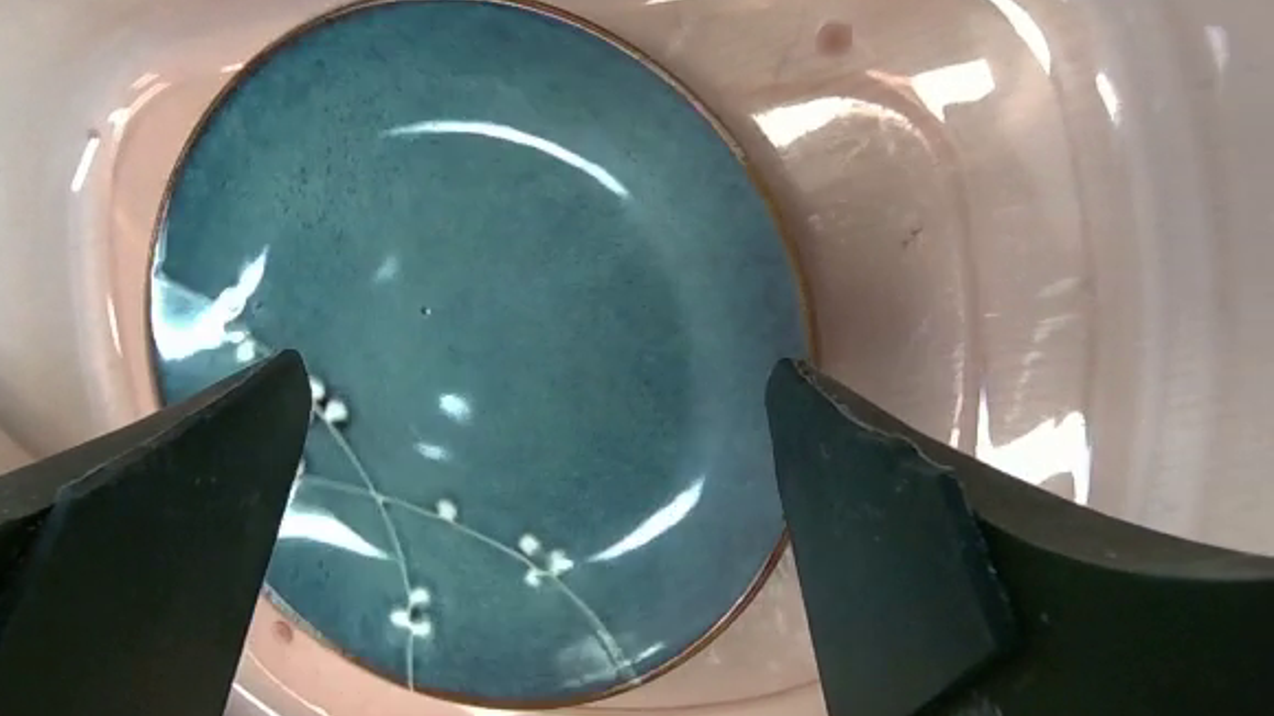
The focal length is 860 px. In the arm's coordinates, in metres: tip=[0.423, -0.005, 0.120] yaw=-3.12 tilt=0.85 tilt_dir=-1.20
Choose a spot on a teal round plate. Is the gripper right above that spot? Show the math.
Teal round plate: pixel (523, 269)
Going straight down, the gripper lands at: (662, 317)
Offset right in the picture ≈ -0.041 m
Offset up in the picture ≈ 0.011 m
Picture right, in the arm's axes = (cos(yaw), sin(yaw)) = (cos(-3.12), sin(-3.12)) = (-1.000, -0.022)
Picture up, in the arm's axes = (-sin(yaw), cos(yaw)) = (0.022, -1.000)
Move = offset right · picture right + offset up · picture up = -0.041 · (-1.000, -0.022) + 0.011 · (0.022, -1.000) = (0.041, -0.010) m
Goal = tip + move = (0.423, -0.005) + (0.041, -0.010) = (0.464, -0.015) m
Distance to move = √(0.041² + (-0.010)²) = 0.042 m
Lined up (within 0.02 m)? 0.042 ≥ 0.02, so no
